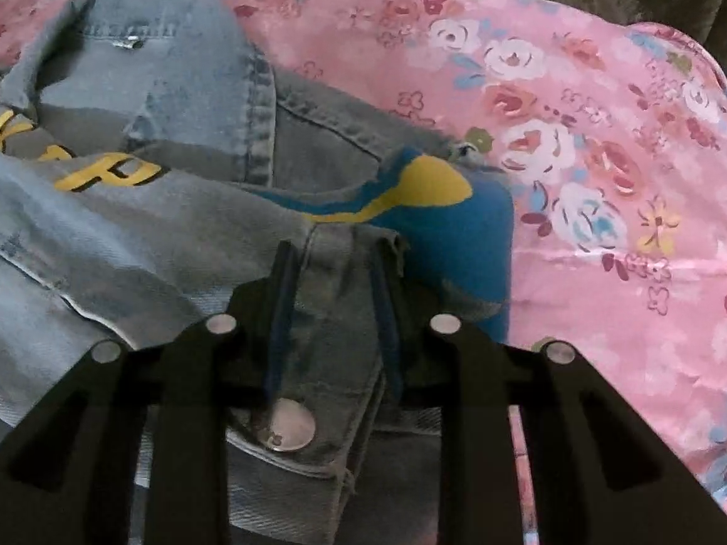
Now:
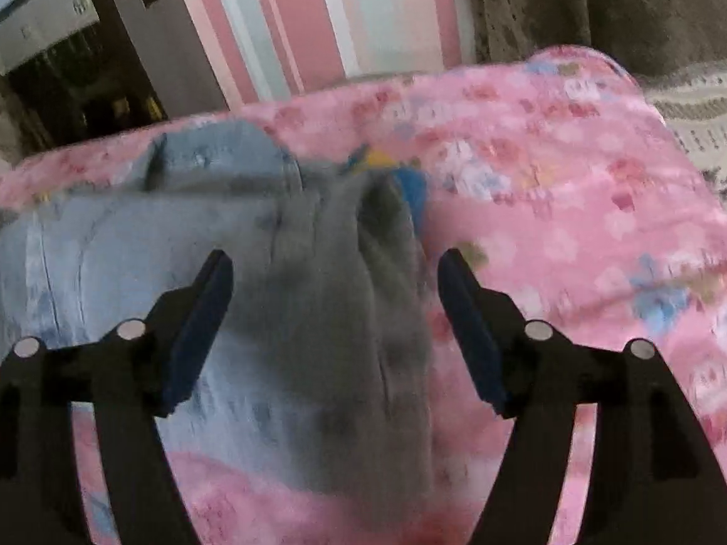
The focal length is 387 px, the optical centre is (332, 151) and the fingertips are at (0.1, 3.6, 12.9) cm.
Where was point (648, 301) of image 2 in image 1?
[720, 468]
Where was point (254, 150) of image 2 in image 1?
[206, 38]
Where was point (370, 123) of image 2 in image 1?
[409, 40]
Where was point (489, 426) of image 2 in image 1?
out of view
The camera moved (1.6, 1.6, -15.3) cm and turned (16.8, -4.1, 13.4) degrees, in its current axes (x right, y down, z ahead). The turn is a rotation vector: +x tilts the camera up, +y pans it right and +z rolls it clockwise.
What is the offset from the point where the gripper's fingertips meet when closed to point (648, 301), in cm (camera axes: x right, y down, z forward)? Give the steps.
In image 1: (720, 468)
Lens distortion: too large to triangulate
Depth by eye ≈ 15.5 cm
Right of the camera ≈ 18.4 cm
Down from the camera ≈ 8.7 cm
Offset = (right, down, depth) - fingertips = (18.4, 8.7, 15.5) - (0.1, 3.6, 12.9) = (18.3, 5.1, 2.6) cm
Is that point where the fingertips would close? no
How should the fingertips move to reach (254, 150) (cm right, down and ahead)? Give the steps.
In image 1: (206, 38)
Lens distortion: too large to triangulate
Depth by eye ≈ 37.7 cm
Right of the camera ≈ -7.8 cm
Down from the camera ≈ -0.1 cm
Offset = (right, down, depth) - fingertips = (-7.8, -0.1, 37.7) - (0.1, 3.6, 12.9) = (-7.9, -3.7, 24.8) cm
Is that point where the fingertips would close? no
